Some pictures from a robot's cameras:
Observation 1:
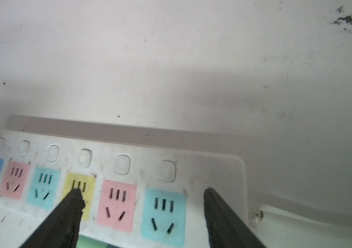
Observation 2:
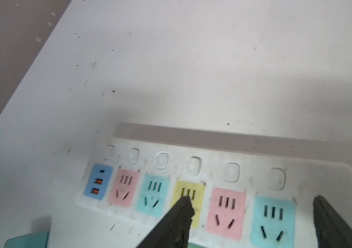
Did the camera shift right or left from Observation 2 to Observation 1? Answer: Right
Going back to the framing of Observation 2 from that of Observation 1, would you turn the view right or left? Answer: Left
